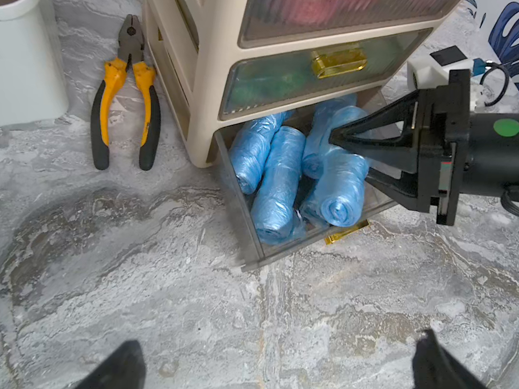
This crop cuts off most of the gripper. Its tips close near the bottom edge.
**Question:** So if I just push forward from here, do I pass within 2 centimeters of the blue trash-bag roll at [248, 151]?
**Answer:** Nope

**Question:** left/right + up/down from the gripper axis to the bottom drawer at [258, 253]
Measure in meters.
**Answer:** Left: 0.019 meters and down: 0.076 meters

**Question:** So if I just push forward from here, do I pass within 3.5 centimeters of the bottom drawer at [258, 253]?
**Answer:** Nope

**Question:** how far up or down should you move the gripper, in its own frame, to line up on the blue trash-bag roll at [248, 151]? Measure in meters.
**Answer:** Down: 0.023 meters

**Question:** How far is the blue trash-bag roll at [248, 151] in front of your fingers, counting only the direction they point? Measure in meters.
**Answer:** 0.208 meters

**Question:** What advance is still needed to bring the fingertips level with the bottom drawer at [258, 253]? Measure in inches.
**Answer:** 5.5 inches

